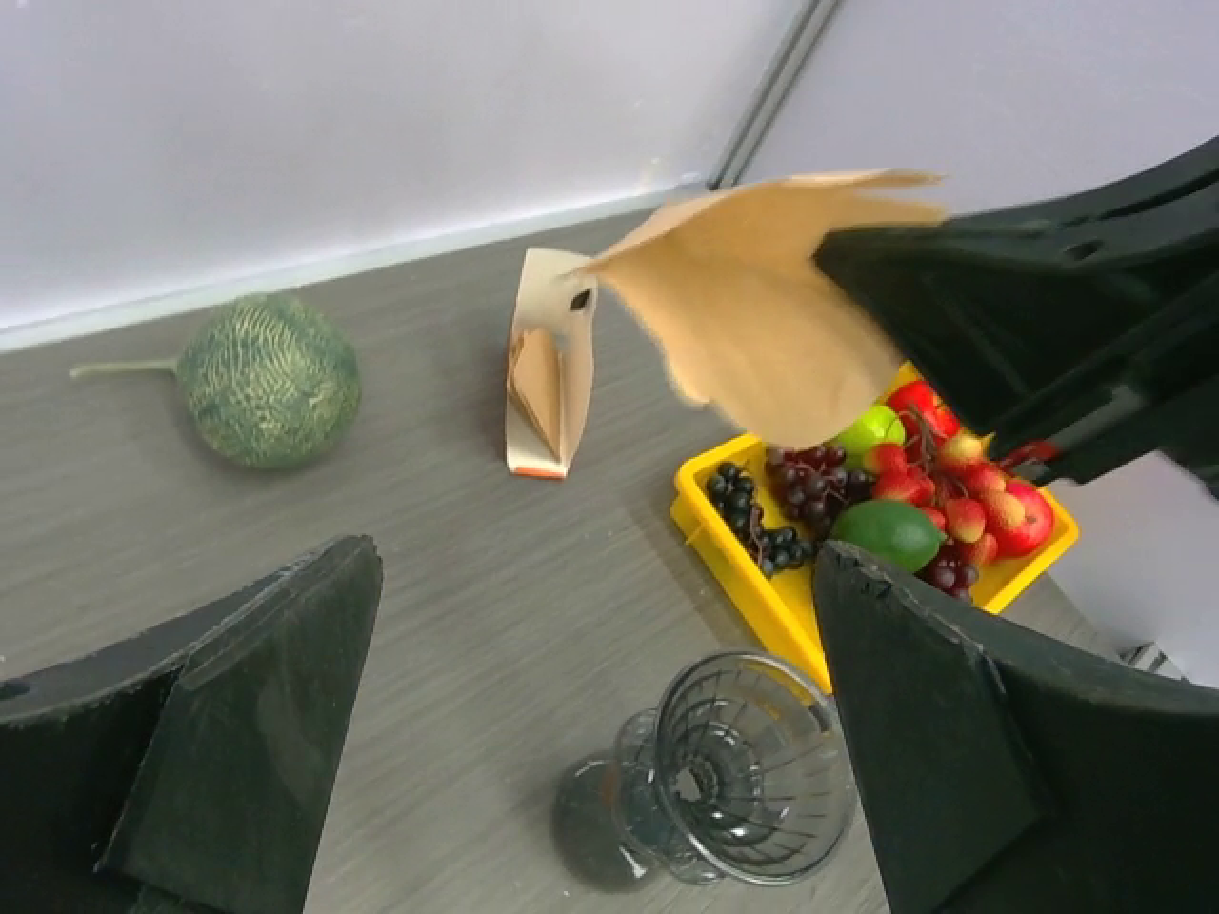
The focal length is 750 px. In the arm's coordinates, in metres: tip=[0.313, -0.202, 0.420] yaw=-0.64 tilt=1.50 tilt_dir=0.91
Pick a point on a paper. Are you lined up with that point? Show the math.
Paper: pixel (764, 341)
Going straight down, the gripper lands at: (405, 849)
Gap right in the picture ≈ 0.066 m
Gap up in the picture ≈ 0.101 m
Picture right, in the arm's axes = (cos(yaw), sin(yaw)) = (cos(-0.64), sin(-0.64)) = (0.802, -0.597)
Picture up, in the arm's axes = (-sin(yaw), cos(yaw)) = (0.597, 0.802)
Move = gap right × picture right + gap up × picture up = 0.066 × (0.802, -0.597) + 0.101 × (0.597, 0.802) = (0.113, 0.042) m
New position = tip + move = (0.313, -0.202) + (0.113, 0.042) = (0.426, -0.160) m
Length of the move = √(0.113² + 0.042²) = 0.121 m
Lined up (within 0.02 m)? 0.121 ≥ 0.02, so no
